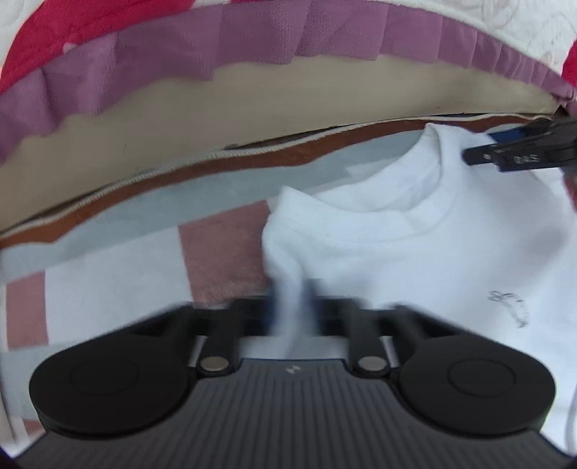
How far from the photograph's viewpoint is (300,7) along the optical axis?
12.8 centimetres

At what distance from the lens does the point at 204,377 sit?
5.8 centimetres

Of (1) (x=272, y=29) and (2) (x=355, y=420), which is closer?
(2) (x=355, y=420)

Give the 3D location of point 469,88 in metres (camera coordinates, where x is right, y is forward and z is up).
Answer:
(0.231, 0.261, 0.187)

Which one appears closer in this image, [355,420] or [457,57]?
[355,420]

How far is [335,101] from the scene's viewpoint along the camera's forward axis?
0.22 metres

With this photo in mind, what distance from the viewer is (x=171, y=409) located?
46mm

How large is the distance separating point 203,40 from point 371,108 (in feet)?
0.58

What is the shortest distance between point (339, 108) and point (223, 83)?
0.367 ft

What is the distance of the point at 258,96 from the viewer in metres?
0.18

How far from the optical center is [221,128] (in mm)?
196

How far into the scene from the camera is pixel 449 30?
0.17 meters

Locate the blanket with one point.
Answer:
[108, 281]

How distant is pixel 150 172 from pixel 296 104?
132mm

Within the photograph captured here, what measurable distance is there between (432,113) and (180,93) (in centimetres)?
29.3

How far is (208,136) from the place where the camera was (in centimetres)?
19.7

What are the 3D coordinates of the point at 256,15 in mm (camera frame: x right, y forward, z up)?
(-22, 123, 130)

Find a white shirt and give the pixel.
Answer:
(433, 260)

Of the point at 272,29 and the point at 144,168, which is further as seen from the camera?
the point at 144,168
